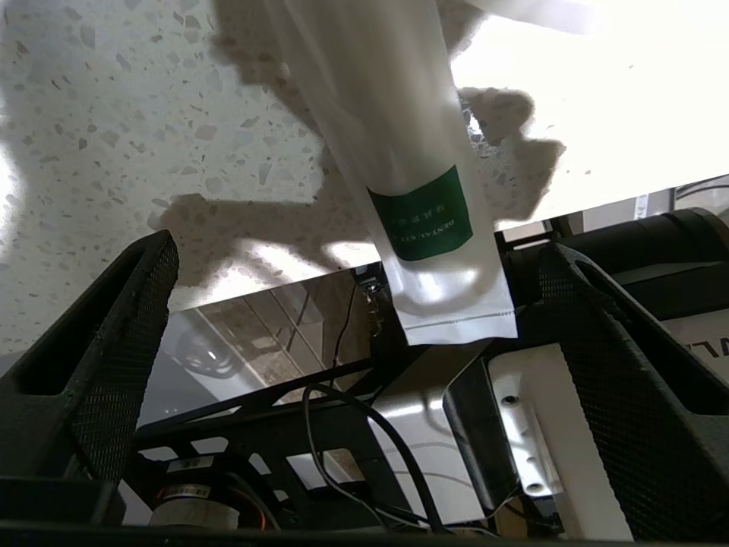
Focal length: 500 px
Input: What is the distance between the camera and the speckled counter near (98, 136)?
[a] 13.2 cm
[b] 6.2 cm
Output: a
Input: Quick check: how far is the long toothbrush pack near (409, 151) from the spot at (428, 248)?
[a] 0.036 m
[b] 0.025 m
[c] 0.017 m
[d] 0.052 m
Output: a
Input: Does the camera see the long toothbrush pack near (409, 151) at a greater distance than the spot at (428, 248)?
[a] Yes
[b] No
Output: b
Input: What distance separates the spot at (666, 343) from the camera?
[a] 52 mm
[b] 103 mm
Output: b
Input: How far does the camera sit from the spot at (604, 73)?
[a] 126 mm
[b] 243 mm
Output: a
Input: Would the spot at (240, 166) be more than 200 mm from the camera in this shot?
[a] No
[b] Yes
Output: a
